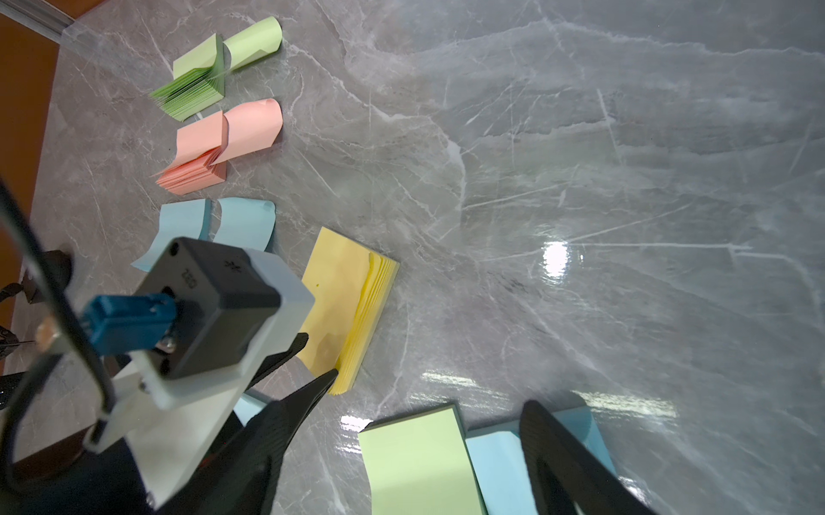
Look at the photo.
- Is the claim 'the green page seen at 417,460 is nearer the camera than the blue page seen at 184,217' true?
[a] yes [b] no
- [a] yes
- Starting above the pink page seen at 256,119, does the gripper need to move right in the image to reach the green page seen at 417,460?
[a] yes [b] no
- [a] yes
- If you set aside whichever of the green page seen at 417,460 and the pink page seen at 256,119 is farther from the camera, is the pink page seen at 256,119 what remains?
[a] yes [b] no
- [b] no
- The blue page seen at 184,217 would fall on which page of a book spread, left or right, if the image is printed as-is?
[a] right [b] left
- [b] left
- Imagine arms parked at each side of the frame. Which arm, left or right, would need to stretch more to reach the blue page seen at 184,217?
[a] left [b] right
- [b] right
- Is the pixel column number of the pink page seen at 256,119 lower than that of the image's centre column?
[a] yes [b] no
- [a] yes
